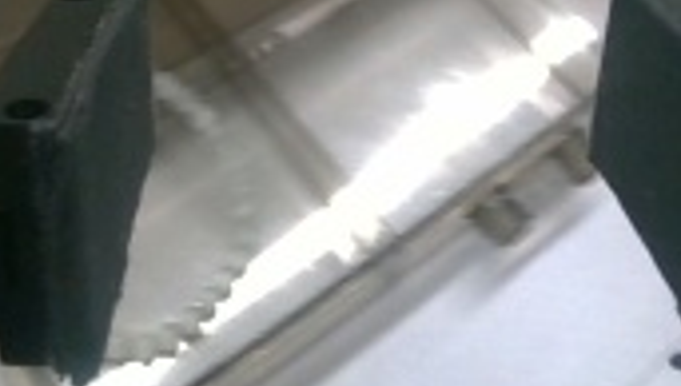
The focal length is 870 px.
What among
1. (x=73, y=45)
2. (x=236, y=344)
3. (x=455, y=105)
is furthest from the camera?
(x=455, y=105)

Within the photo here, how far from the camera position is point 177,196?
0.203m

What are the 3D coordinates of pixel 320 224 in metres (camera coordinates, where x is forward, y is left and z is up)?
(0.203, 0.005, -0.007)

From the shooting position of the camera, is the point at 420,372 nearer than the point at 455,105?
Yes

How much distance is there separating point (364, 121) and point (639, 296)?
0.076m

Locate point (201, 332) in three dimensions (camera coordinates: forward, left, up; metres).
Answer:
(0.189, 0.030, -0.030)

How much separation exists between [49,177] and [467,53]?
16.5cm

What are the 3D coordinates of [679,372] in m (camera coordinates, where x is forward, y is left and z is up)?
(0.193, -0.073, -0.039)

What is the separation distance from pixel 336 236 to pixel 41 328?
122 millimetres

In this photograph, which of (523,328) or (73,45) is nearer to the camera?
(73,45)

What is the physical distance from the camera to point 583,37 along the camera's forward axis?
23.4 centimetres

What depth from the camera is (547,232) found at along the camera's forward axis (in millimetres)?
206

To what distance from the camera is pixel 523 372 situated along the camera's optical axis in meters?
0.190

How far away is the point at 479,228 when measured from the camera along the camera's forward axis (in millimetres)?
189

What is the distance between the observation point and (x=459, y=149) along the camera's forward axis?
21.5 centimetres

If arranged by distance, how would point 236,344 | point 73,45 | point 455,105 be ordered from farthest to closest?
point 455,105, point 236,344, point 73,45

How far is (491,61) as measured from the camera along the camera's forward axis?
228mm

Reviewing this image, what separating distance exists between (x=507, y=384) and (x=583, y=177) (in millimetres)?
49

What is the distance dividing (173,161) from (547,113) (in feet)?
0.312

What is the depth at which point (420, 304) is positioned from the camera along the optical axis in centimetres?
19.6

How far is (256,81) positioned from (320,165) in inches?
1.13

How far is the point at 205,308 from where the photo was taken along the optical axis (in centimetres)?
19.1

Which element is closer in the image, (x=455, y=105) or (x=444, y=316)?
(x=444, y=316)
